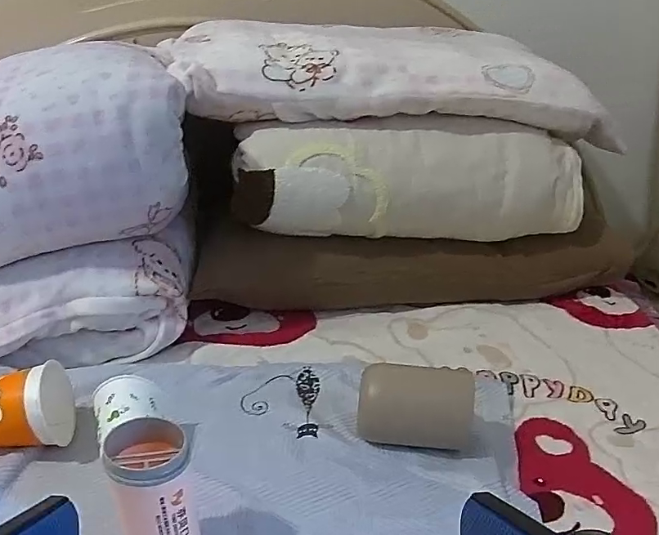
**Please verify whether the lens is less than 36 centimeters from the spot at pixel column 561, row 524.
a. No
b. Yes**
a

**Estimate, in the real 3D scene, the distance from the spot at pixel column 353, row 69 to the spot at pixel column 61, row 448.
a. 116.9 centimeters
b. 57.4 centimeters**
b

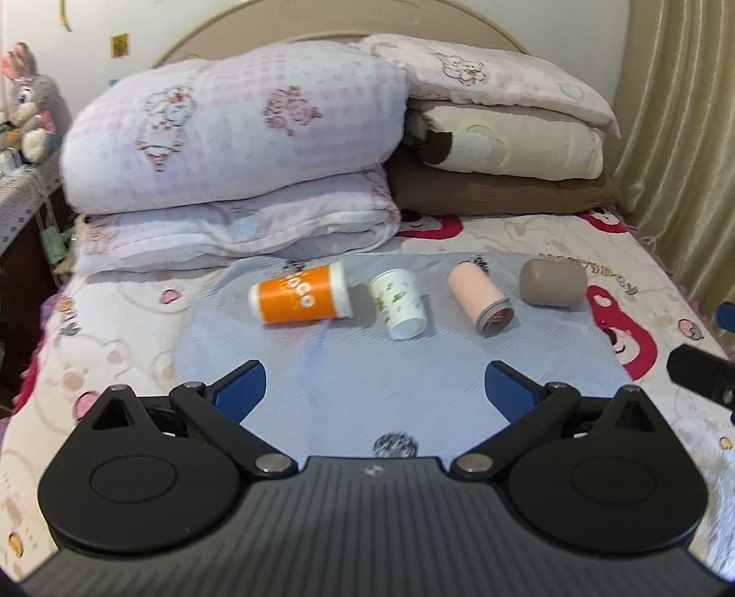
**Please verify whether the lens is less than 3 centimeters from the spot at pixel column 204, row 492.
a. Yes
b. No**
b

**Estimate, in the real 3D scene, the distance from the spot at pixel column 320, row 295 to the spot at pixel column 359, row 256.
a. 1.7 centimeters
b. 16.7 centimeters
c. 7.7 centimeters
d. 3.6 centimeters**
b

